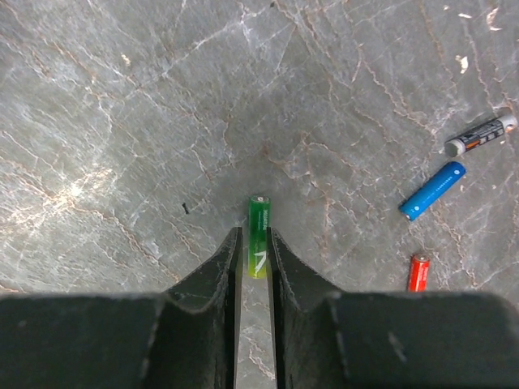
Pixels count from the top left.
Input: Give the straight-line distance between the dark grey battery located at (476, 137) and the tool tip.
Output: 5.4 in
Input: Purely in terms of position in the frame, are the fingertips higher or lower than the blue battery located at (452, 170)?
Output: lower
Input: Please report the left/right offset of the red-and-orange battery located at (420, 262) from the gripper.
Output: right 4.2 in
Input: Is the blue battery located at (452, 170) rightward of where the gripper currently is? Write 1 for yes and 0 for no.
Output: 1
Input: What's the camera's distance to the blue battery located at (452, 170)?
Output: 7.1 in
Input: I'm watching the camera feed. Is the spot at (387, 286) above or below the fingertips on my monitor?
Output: below
